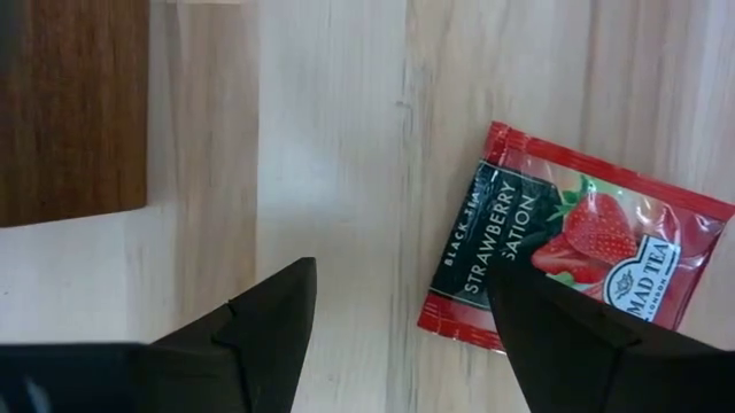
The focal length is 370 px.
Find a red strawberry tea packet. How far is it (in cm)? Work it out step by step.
Position in the image: (588, 224)
Edge pixels: (455, 223), (685, 305)
Apparent size = √((685 − 455)² + (305 − 223)²) = 244 px
Actual size ≈ 7.5 cm
Distance = focal length × actual size ÷ apparent size = 370 × 7.5 ÷ 244 = 11.4 cm
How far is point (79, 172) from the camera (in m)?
0.09
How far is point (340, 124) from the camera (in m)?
0.11
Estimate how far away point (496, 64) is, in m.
0.11
